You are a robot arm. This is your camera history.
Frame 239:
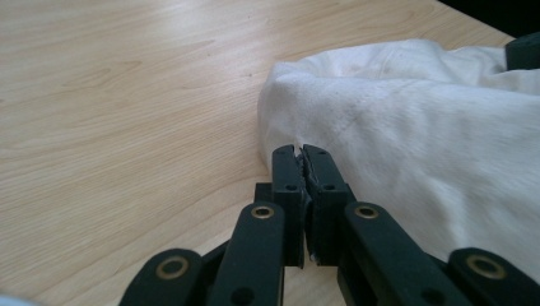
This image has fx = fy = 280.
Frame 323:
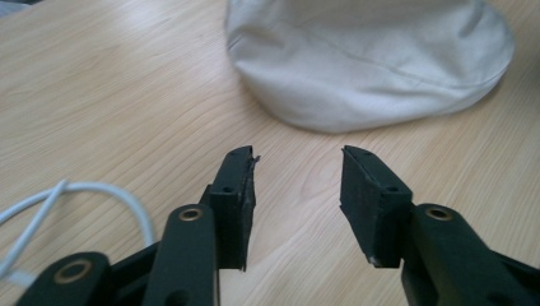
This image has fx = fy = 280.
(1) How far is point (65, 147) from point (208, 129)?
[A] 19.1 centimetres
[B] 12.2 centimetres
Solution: B
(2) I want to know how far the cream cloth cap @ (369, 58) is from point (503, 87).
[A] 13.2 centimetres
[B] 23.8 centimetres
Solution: A
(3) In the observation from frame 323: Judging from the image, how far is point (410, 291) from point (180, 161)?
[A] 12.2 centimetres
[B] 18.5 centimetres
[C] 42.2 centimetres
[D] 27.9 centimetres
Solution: B
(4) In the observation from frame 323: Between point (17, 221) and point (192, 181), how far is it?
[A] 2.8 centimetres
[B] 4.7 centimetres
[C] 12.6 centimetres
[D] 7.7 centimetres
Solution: C
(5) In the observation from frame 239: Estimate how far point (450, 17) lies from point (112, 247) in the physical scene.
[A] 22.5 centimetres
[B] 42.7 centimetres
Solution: B
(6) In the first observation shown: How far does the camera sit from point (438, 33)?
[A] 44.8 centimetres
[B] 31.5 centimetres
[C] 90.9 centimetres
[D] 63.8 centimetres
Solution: B
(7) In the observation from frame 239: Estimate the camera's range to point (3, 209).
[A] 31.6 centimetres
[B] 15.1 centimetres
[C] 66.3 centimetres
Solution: B
